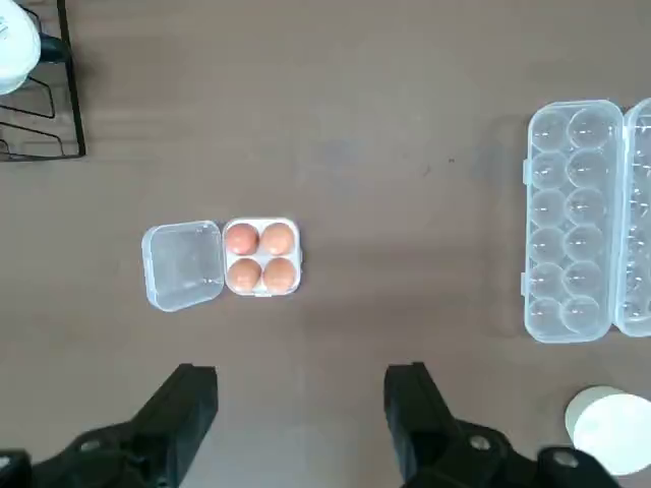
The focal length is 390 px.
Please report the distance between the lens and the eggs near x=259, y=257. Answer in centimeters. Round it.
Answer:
About 52 centimeters.
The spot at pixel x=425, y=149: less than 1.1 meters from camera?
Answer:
yes
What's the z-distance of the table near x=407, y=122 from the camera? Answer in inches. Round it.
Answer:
Somewhere near 20 inches.
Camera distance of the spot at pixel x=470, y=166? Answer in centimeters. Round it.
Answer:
Roughly 52 centimeters from the viewpoint.
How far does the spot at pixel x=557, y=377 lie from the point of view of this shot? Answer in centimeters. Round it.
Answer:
Approximately 56 centimeters.
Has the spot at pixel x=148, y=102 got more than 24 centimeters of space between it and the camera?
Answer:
yes
